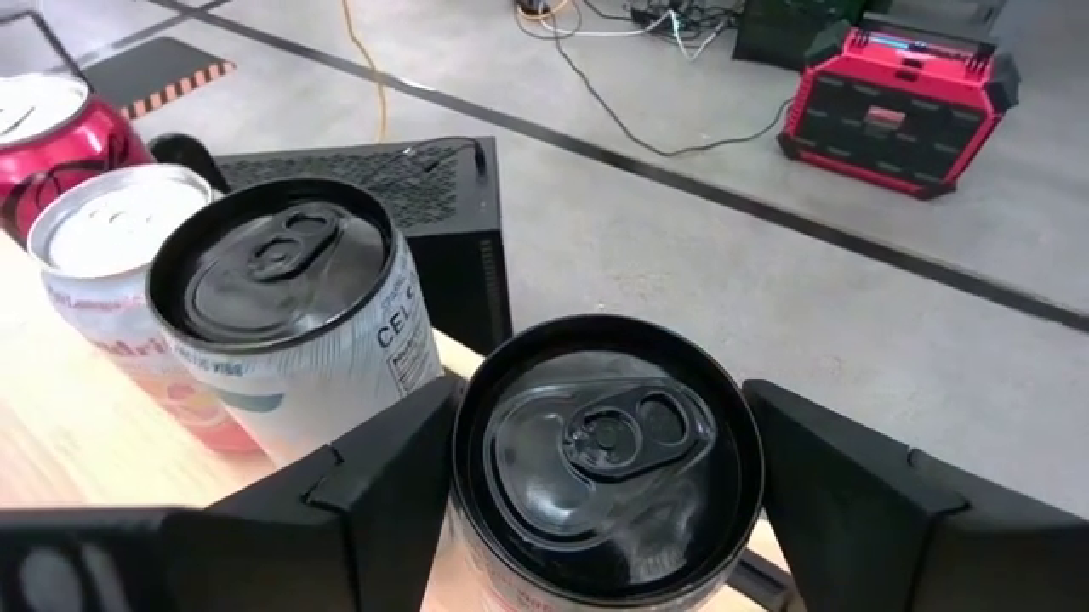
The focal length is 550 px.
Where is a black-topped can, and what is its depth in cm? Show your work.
Pixel: (610, 453)
Edges: (455, 464), (763, 460)
Apparent span = √((763 − 455)² + (464 − 460)²) = 308 px
Physical span ≈ 5.2 cm
Depth = focal length × physical span ÷ apparent span = 550 × 5.2 ÷ 308 = 9.3 cm
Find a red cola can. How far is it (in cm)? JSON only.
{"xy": [70, 138], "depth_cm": 21.8}
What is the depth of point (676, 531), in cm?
8.9
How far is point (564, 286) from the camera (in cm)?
150.5
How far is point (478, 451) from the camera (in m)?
0.096
